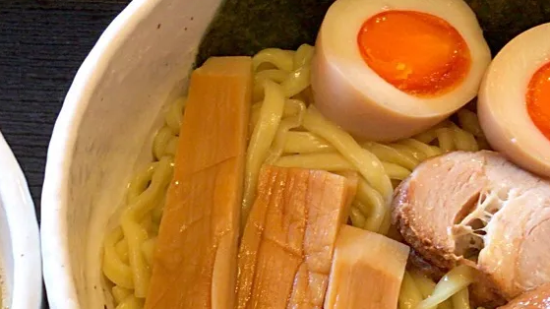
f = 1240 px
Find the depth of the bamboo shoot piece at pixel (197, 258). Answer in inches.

About 12.1 in

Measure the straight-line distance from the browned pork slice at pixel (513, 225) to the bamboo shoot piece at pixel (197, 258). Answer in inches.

About 3.1 in

